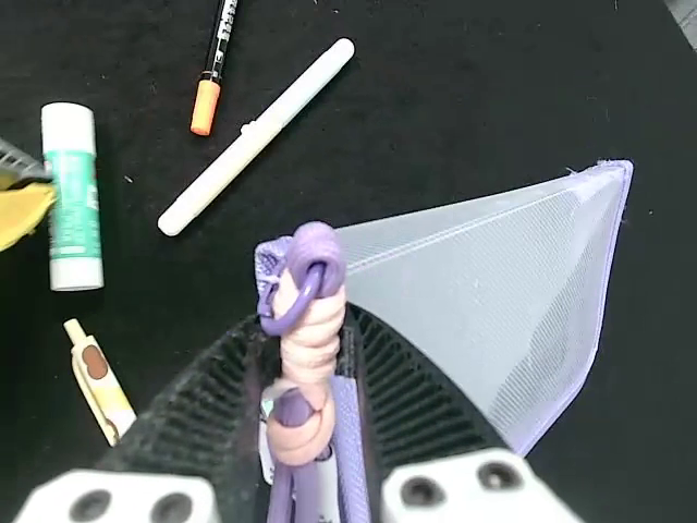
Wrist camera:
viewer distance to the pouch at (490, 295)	25cm
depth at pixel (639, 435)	30cm
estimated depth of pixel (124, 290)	24cm
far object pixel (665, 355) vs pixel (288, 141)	pixel (665, 355)
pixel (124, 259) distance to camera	24cm
